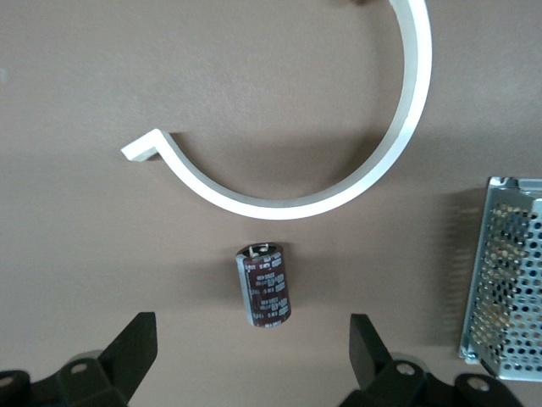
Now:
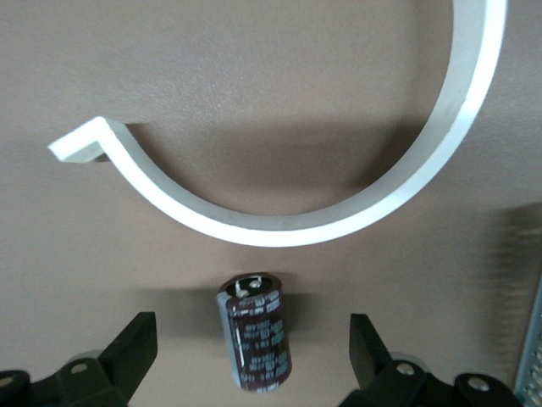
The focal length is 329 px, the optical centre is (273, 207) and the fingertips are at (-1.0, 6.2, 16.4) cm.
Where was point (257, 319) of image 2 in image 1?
[265, 271]
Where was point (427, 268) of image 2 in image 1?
[392, 238]
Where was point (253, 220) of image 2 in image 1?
[262, 201]
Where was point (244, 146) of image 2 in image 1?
[255, 148]
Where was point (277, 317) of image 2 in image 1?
[279, 271]
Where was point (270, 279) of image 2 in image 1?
[275, 246]
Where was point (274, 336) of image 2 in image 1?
[278, 285]
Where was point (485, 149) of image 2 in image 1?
[432, 149]
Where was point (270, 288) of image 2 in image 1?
[274, 251]
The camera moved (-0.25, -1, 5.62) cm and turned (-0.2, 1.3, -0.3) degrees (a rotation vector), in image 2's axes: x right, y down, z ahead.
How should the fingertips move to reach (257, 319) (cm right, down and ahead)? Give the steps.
In image 1: (265, 271)
Lens distortion: small
With the camera's turn undone = (265, 271) rotated by (0.2, -1.3, 0.3) degrees = (257, 270)
Shift in y = 270 - 319 = -49 px
Pixels from centre = 270 - 207 = 63 px
Depth = (focal length * move down - pixels from centre * move ahead) / shift = (329 * (-1) - 63 * 5.62) / (-49) = (-329 - 354.06) / (-49) = -683.06 / (-49) = 13.9 cm
Right of the camera = (x - centre x) * depth / focal length = (257 - 273) * 13.9 / 329 = -0.7 cm
Down from the camera = (y - centre y) * depth / focal length = (319 - 207) * 13.9 / 329 = 4.7 cm
Offset = (right, down, depth) - fingertips = (-0.7, 4.7, 13.9) - (-1.0, 6.2, 16.4) = (0.3, -1.5, -2.5) cm
Would the fingertips close on that exact spot? maybe
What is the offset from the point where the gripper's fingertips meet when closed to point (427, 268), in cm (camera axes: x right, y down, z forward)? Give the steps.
In image 1: (392, 238)
Lens distortion: small
With the camera's turn undone = (392, 238) rotated by (0.2, -1.3, 0.3) degrees = (383, 237)
Shift in x = 383 - 427 = -44 px
Pixels from centre = 383 - 273 = 110 px
Depth = (focal length * move right - pixels from centre * move ahead) / shift = (329 * (-0.25) - 110 * 5.62) / (-44) = (-82.25 - 618.2) / (-44) = -700.45 / (-44) = 15.9 cm
Right of the camera = (x - centre x) * depth / focal length = (427 - 273) * 15.9 / 329 = 7.4 cm
Down from the camera = (y - centre y) * depth / focal length = (268 - 207) * 15.9 / 329 = 2.9 cm
Offset = (right, down, depth) - fingertips = (7.4, 2.9, 15.9) - (-1.0, 6.2, 16.4) = (8.4, -3.3, -0.5) cm
Would the fingertips close on that exact spot? no
